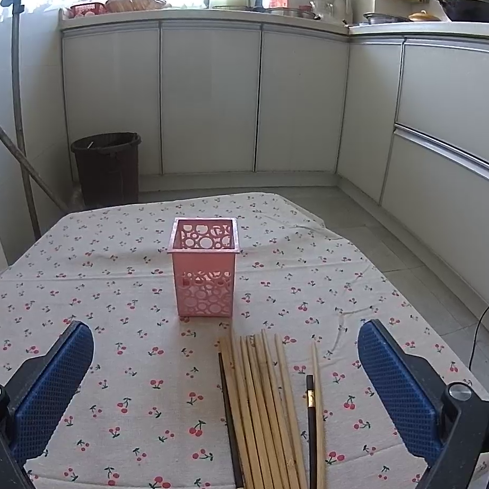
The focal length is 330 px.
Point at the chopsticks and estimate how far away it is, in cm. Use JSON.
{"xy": [270, 439], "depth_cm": 24.9}
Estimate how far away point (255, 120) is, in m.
1.320
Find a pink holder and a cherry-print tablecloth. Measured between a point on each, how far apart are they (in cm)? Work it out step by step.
Pink holder: at (205, 267), depth ≈ 36.2 cm
Cherry-print tablecloth: at (122, 344), depth ≈ 34.9 cm
Offset in the image plane ≈ 13.2 cm
Depth offset = 36.2 − 34.9 = 1.3 cm
Distance = √(offset in the image plane² + depth offset²) = √(13.2² + 1.3²) = 13.3 cm
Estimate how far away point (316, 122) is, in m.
1.362
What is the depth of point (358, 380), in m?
0.310
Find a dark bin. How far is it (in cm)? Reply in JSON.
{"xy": [107, 166], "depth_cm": 103.0}
